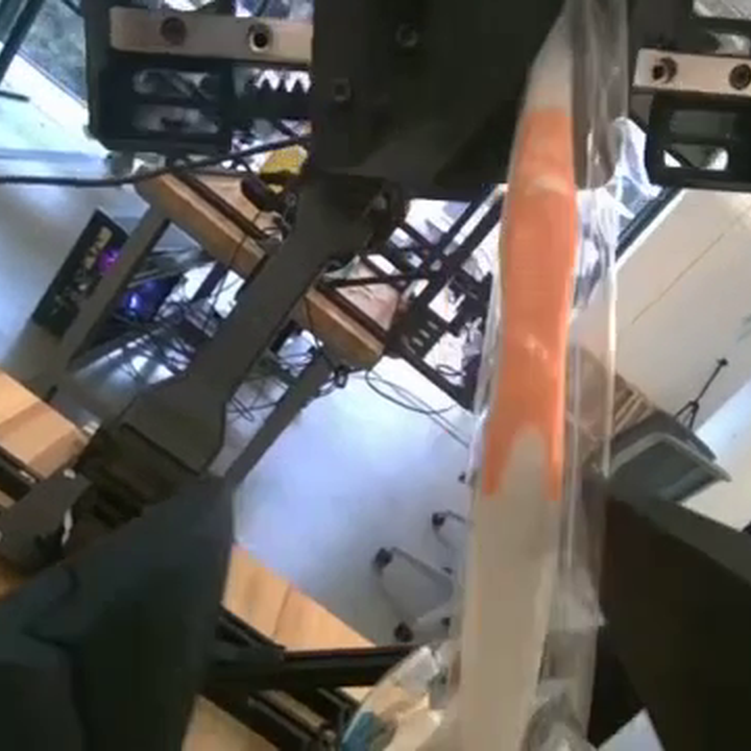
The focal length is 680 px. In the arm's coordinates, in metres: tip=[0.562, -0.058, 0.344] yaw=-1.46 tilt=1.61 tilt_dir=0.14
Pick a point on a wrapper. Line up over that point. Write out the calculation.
Wrapper: pixel (499, 687)
Where the gripper would land: (415, 499)
Gap right in the picture: about 0.026 m
Gap up in the picture: about -0.014 m
Picture right, in the arm's axes = (cos(yaw), sin(yaw)) = (cos(-1.46), sin(-1.46)) = (0.111, -0.994)
Picture up, in the arm's axes = (-sin(yaw), cos(yaw)) = (0.994, 0.111)
Move = gap right * picture right + gap up * picture up = 0.026 * (0.111, -0.994) + (-0.014) * (0.994, 0.111) = (-0.011, -0.027) m
Target = tip + move = (0.562, -0.058) + (-0.011, -0.027) = (0.551, -0.085) m
Length of the move = sqrt((-0.011)^2 + (-0.027)^2) = 0.029 m
Already lined up (within 0.02 m)? 0.029 >= 0.02, so no
